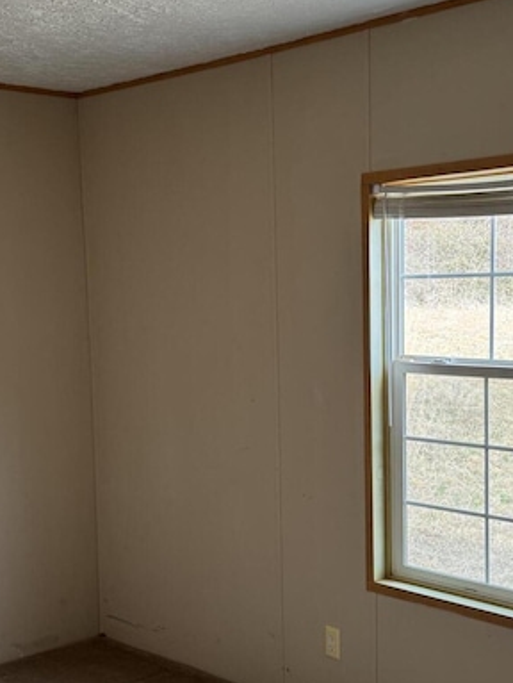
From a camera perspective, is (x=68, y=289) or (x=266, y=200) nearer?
(x=266, y=200)

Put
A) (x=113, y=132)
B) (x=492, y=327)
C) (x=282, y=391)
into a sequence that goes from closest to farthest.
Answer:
1. (x=492, y=327)
2. (x=282, y=391)
3. (x=113, y=132)

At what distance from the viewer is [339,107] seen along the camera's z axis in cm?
368

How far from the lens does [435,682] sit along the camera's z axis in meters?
3.44

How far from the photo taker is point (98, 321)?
4809mm

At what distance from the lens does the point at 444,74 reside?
3351 millimetres

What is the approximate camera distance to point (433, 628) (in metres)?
3.44

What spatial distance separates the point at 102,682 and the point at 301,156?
7.38ft

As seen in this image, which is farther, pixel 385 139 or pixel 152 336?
pixel 152 336

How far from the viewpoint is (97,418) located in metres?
4.86

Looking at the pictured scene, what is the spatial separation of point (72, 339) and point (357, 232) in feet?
5.57

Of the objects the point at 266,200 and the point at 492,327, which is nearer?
the point at 492,327

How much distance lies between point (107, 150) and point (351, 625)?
7.45 feet

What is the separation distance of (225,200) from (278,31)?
2.32 feet

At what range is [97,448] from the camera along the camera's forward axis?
4.87 m

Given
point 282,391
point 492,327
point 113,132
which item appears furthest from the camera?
point 113,132

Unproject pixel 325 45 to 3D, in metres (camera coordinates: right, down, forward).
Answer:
(0.24, -1.01, 3.72)

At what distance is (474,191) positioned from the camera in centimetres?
328

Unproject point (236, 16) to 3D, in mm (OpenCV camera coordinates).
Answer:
(-62, -1019, 3451)

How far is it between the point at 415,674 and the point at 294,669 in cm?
61

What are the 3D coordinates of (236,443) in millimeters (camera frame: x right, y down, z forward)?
(-79, 397, 4147)

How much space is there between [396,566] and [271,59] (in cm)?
185

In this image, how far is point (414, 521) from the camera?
11.8 ft
